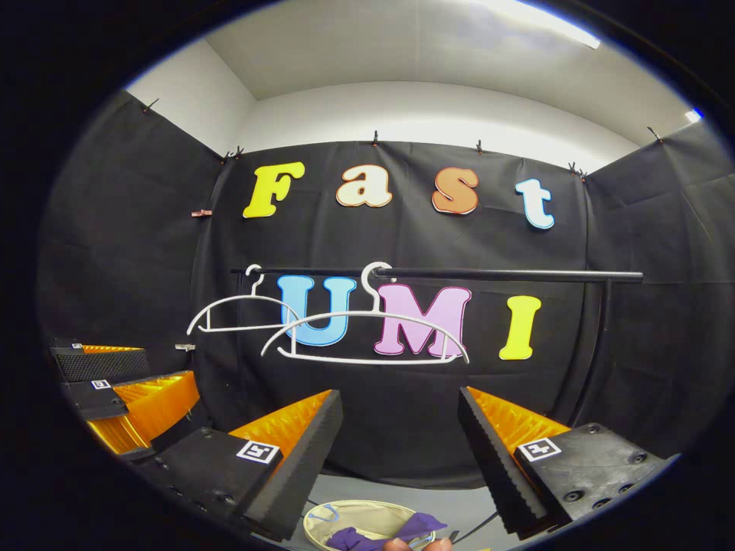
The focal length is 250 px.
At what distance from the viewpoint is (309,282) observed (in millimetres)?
937

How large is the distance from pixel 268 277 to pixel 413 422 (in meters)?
0.907

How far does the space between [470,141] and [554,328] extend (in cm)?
109.5

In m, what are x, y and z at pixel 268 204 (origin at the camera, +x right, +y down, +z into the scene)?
(-0.453, -0.359, 1.002)

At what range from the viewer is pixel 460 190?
0.922 m

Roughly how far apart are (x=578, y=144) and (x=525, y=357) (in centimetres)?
153.6

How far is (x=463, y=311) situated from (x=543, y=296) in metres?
0.370

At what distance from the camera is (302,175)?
1.014 m

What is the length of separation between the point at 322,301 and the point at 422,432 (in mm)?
764

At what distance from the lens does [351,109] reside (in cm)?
110.6

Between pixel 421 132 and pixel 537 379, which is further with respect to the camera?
pixel 421 132

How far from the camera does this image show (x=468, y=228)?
90.3cm

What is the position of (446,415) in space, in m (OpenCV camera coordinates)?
(0.310, 0.659, 0.823)

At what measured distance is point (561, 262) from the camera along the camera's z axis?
0.830 m

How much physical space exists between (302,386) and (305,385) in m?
0.016

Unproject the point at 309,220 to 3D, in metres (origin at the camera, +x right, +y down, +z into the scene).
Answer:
(-0.247, -0.263, 0.990)

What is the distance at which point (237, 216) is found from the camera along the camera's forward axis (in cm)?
100.3

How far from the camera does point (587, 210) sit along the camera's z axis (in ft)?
2.690

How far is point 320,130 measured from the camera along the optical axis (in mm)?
1090
